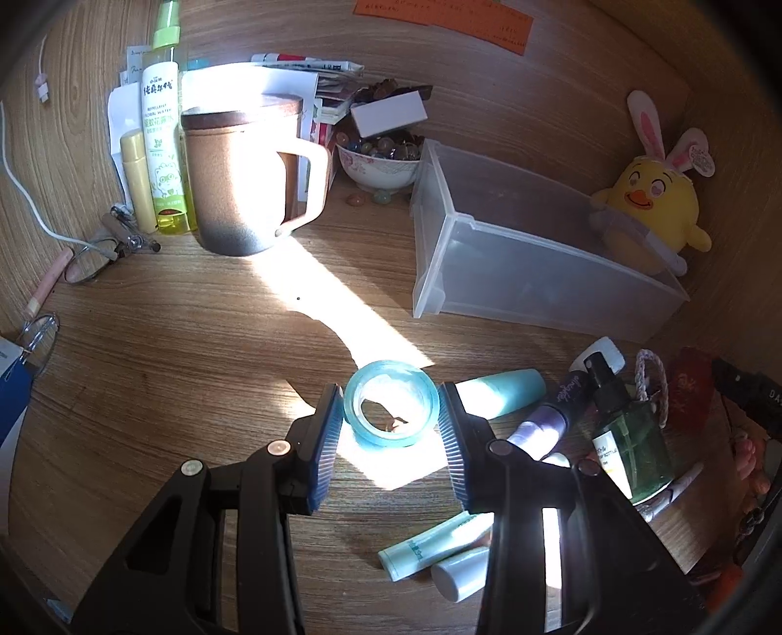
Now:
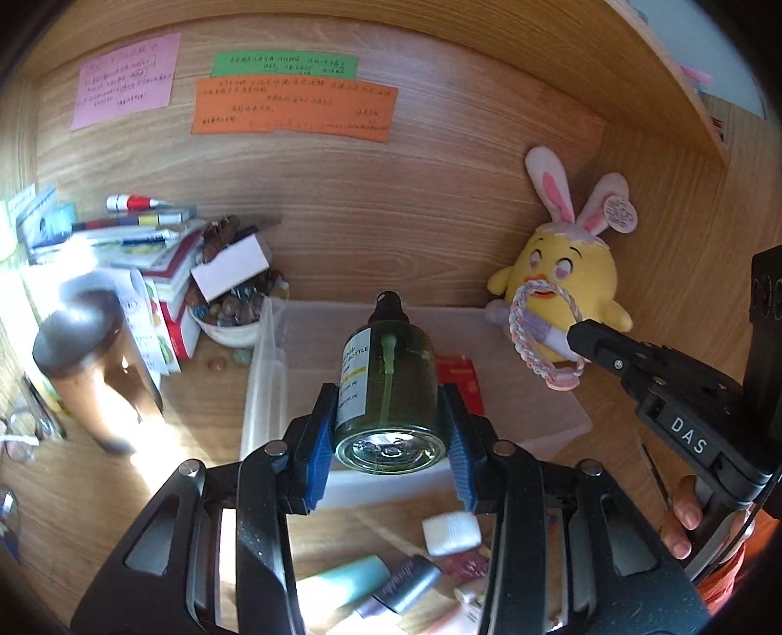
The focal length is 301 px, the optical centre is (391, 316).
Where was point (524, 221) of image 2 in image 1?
[622, 151]
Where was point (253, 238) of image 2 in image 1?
[416, 93]
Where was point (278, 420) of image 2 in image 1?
[424, 244]
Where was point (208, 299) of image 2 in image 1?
[363, 136]
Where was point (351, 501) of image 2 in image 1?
[503, 313]
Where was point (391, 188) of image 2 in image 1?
[523, 92]
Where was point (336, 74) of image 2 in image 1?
out of view
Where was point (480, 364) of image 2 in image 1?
hidden
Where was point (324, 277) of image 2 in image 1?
hidden
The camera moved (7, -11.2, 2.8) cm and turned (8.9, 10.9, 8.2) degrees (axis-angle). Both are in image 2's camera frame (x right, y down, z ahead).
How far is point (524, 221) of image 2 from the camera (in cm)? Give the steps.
In image 1: (622, 151)
Lens distortion: too large to triangulate
Estimated depth ≈ 38.5 cm
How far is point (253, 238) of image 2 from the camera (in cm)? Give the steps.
In image 1: (416, 93)
Lens distortion: too large to triangulate
Estimated depth ≈ 24.1 cm
